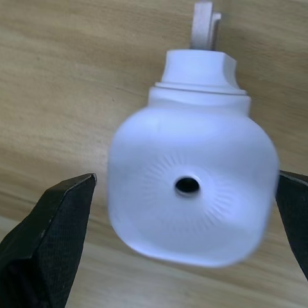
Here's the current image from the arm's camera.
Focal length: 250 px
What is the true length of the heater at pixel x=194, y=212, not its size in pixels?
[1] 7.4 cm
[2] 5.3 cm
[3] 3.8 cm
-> [1] 7.4 cm
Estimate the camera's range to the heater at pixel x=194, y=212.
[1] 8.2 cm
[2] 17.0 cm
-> [1] 8.2 cm
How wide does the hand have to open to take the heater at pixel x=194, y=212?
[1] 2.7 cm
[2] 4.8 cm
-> [2] 4.8 cm
